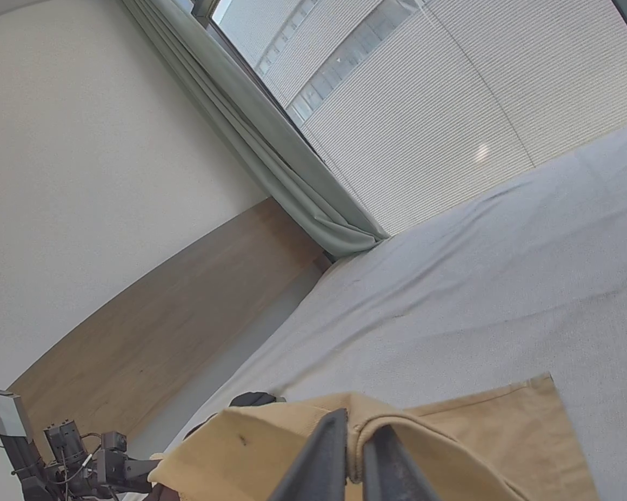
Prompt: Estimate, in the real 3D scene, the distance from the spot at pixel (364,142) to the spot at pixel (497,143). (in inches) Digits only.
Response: 21.2

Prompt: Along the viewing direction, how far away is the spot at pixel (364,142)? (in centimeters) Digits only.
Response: 115.2

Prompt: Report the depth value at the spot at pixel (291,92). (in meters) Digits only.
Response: 1.233

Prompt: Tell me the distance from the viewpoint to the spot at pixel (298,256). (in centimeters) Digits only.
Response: 134.5

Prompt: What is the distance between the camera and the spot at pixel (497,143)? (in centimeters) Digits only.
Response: 84.3

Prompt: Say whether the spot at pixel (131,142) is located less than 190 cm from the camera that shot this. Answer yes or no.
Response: Yes.

